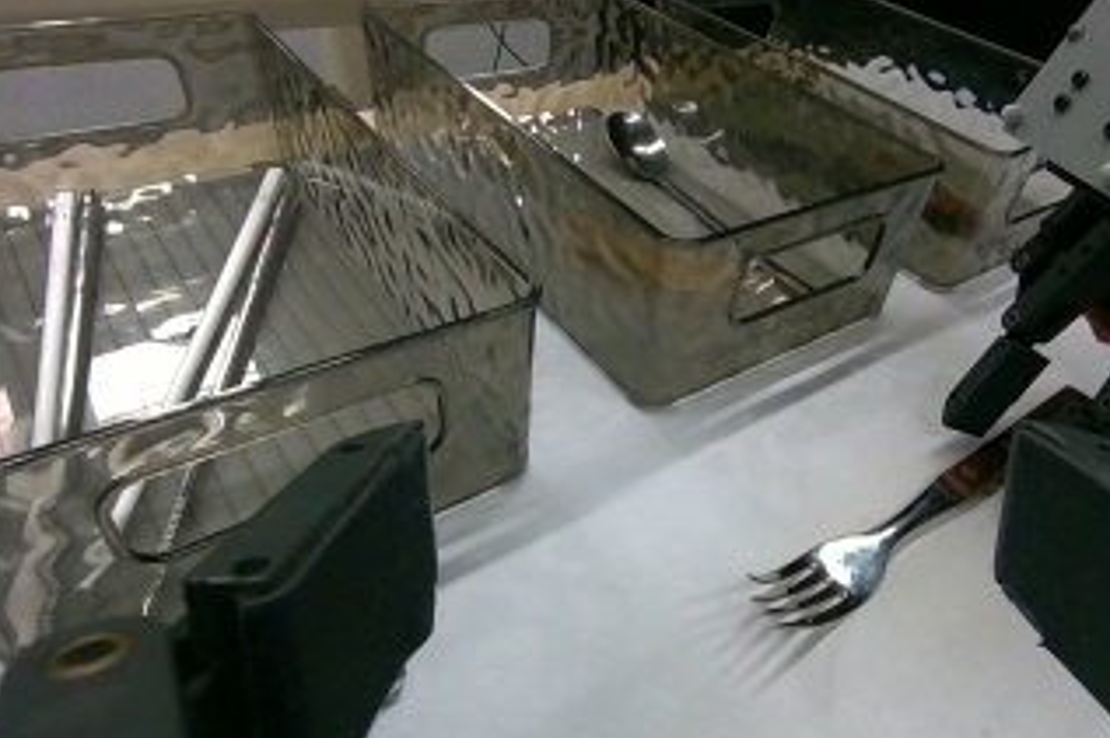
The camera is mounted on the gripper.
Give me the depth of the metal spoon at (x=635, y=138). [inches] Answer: About 17.3 in
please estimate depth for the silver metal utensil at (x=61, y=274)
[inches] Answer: About 11.7 in
